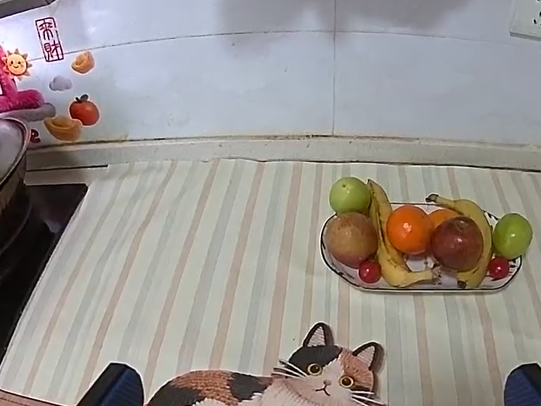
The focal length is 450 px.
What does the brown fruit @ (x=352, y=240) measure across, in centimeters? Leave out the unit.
6.4
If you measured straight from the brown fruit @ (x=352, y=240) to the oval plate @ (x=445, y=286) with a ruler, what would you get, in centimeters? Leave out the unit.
13.6
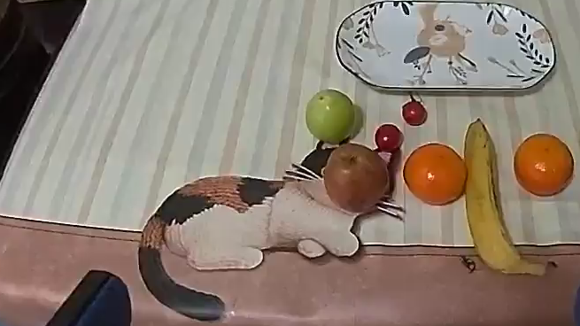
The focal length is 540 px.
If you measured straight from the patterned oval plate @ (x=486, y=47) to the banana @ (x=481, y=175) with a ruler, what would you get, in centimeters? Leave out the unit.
21.9
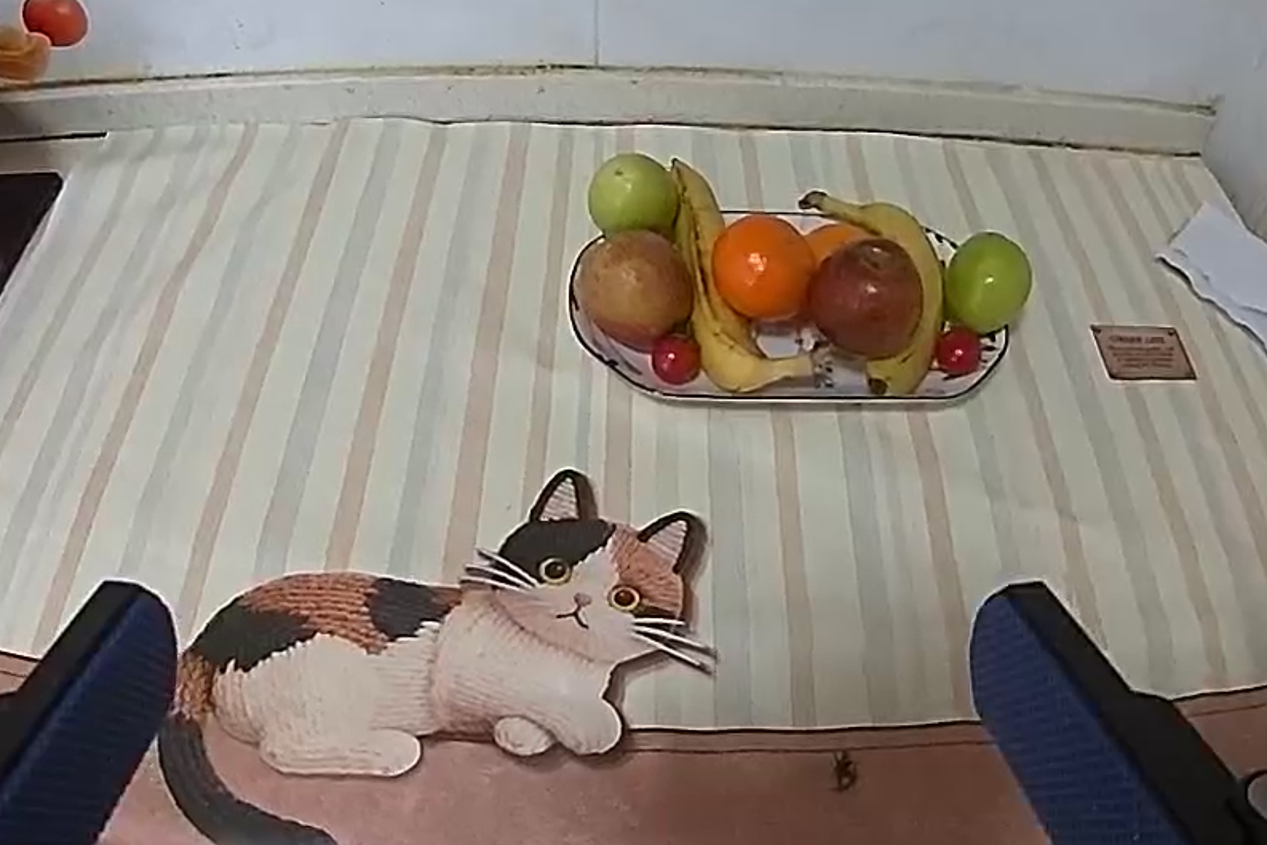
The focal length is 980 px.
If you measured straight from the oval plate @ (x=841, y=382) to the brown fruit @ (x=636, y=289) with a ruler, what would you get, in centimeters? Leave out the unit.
13.4
